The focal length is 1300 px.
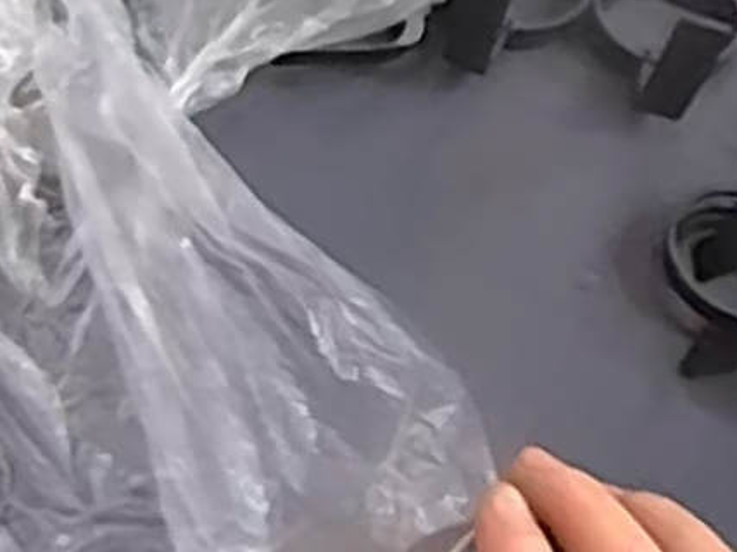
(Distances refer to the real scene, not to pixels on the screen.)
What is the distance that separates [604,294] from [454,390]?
101 mm

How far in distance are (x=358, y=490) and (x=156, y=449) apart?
7.7 centimetres

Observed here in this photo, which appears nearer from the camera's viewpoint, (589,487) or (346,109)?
(589,487)

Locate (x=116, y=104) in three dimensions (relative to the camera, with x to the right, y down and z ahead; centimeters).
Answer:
(-10.3, -7.0, 52.6)

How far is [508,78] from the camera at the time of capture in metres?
0.633

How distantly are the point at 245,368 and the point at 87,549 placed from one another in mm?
90

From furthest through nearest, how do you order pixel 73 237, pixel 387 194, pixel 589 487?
pixel 387 194, pixel 73 237, pixel 589 487

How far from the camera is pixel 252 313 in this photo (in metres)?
0.486

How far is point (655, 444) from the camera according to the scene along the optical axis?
1.734 ft

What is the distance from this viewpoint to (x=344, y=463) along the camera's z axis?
19.18 inches

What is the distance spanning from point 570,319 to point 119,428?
19.6 cm

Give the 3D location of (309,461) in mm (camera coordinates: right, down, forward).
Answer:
(-22, 69, 482)

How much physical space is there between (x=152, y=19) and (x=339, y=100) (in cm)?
9.2

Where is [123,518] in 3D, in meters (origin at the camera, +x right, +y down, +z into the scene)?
(-0.090, 0.089, 0.471)

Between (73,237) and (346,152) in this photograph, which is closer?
(73,237)

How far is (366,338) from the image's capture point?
0.487 meters

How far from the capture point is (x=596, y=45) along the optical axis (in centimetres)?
65.2

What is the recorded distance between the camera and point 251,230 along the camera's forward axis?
48.7cm

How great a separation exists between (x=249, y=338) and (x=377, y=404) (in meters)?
0.054

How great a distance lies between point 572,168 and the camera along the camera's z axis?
609 mm

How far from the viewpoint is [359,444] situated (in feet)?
1.603

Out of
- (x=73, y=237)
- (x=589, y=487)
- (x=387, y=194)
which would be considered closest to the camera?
(x=589, y=487)

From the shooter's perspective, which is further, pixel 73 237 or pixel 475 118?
pixel 475 118
